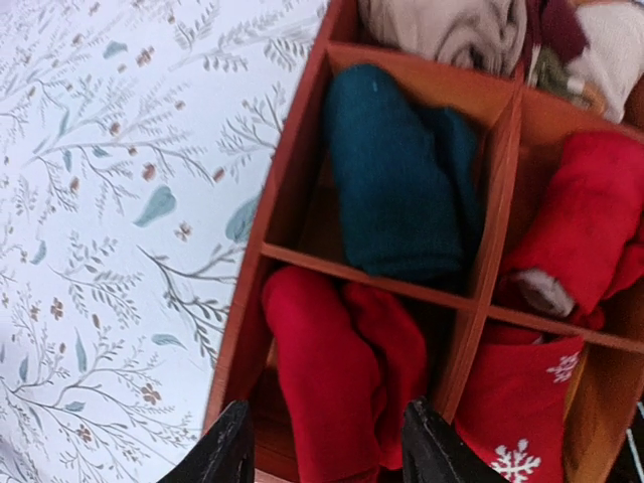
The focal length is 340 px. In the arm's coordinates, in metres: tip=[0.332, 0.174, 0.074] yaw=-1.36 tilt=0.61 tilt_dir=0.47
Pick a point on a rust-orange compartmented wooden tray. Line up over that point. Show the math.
Rust-orange compartmented wooden tray: pixel (309, 235)
Where the gripper would land: (333, 404)
Offset right in the picture ≈ -0.017 m
Offset up in the picture ≈ 0.063 m
Picture right, in the arm's axes = (cos(yaw), sin(yaw)) = (cos(-1.36), sin(-1.36)) = (0.209, -0.978)
Picture up, in the arm's axes = (-sin(yaw), cos(yaw)) = (0.978, 0.209)
Move = offset right · picture right + offset up · picture up = -0.017 · (0.209, -0.978) + 0.063 · (0.978, 0.209) = (0.058, 0.030) m
Goal = tip + move = (0.332, 0.174) + (0.058, 0.030) = (0.390, 0.204) m
Length of the move = √(0.058² + 0.030²) = 0.065 m
Lined up before moving (within 0.02 m)? 0.065 ≥ 0.02, so no
